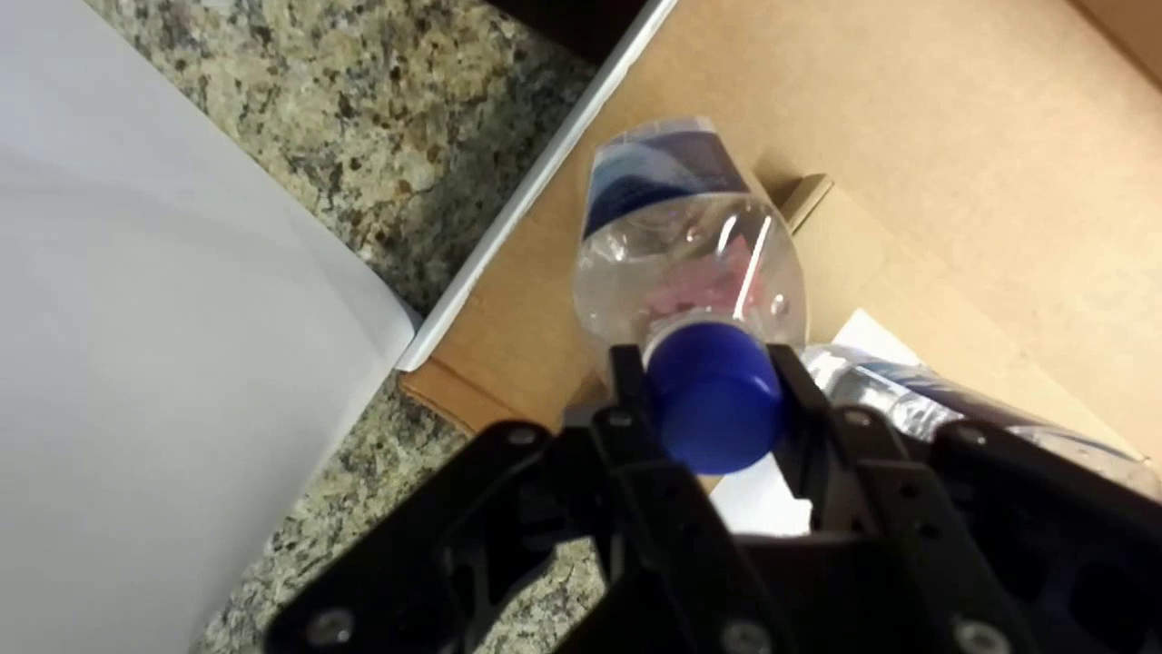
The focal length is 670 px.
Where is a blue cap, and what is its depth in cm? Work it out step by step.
Position in the image: (712, 382)
Edge pixels: (692, 324), (736, 469)
Apparent size = √((736 − 692)² + (469 − 324)²) = 152 px
Actual size ≈ 3.4 cm
Depth = focal length × actual size ÷ apparent size = 670 × 3.4 ÷ 152 = 15.0 cm
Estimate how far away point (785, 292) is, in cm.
18.8
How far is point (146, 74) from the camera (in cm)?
25.7
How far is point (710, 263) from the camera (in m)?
0.176
